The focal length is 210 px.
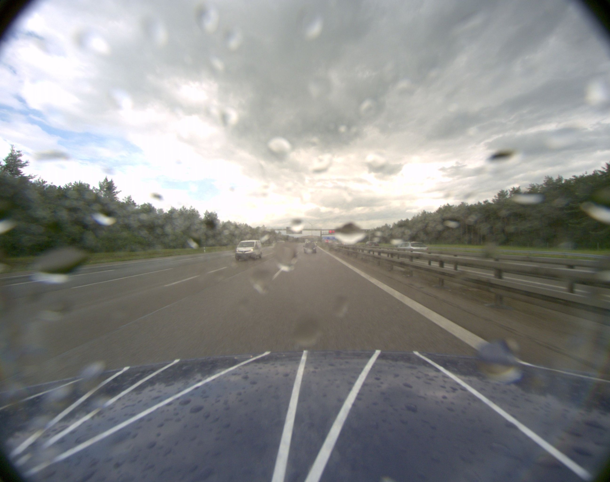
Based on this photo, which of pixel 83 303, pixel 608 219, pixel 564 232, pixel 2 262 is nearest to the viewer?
pixel 83 303

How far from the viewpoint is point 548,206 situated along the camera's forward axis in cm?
4092

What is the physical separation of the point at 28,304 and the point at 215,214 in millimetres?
66909

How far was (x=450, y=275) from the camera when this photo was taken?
989 cm

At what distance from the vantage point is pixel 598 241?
38.5 meters

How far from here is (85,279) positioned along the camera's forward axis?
11162 mm

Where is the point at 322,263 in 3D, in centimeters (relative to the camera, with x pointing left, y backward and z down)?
(-118, -1549, 147)

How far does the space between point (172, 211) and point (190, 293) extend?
6863 centimetres

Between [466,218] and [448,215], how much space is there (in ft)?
25.5

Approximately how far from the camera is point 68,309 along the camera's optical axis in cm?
588

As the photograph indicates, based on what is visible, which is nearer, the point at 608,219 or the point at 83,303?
the point at 83,303

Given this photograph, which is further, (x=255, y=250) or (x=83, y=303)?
(x=255, y=250)

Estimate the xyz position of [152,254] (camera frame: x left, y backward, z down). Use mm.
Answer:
(24192, -33644, 1793)

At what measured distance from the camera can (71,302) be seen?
659cm

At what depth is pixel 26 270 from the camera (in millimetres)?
15554

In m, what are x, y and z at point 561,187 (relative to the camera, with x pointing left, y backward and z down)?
(-50.88, -42.65, -11.13)

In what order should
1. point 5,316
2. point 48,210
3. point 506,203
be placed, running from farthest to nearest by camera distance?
1. point 506,203
2. point 48,210
3. point 5,316

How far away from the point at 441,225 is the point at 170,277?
282 feet

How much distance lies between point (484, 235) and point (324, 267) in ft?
277

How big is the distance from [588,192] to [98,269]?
239 ft

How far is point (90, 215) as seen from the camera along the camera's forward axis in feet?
108

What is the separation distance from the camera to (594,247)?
35.7 metres
